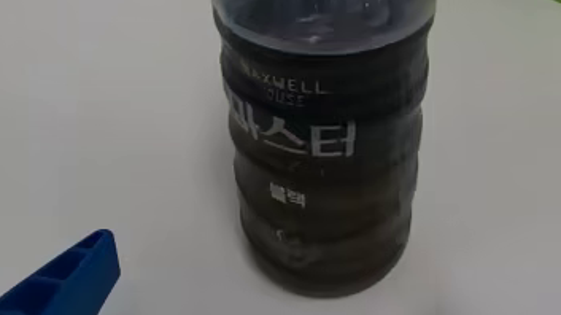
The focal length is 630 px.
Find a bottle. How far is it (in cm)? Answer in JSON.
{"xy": [323, 40], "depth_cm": 16.7}
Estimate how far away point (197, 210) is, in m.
0.274
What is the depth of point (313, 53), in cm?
16.9
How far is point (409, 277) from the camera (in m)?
0.247
